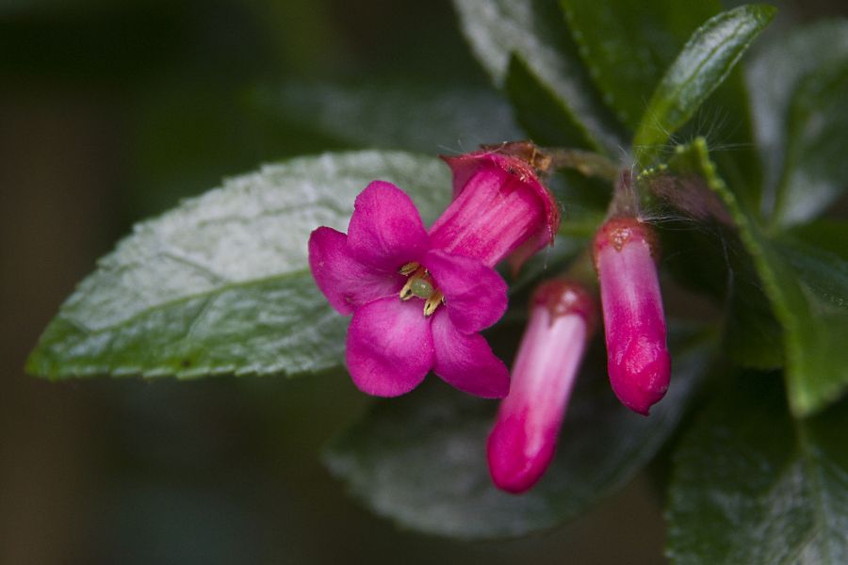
the flower center z-depth	0.095 m
point (710, 470) z-depth	0.109 m
the green leaf at pixel (226, 276) z-depth	0.105 m
the pink petal at pixel (389, 347) z-depth	0.093 m
point (619, 225) z-depth	0.097 m
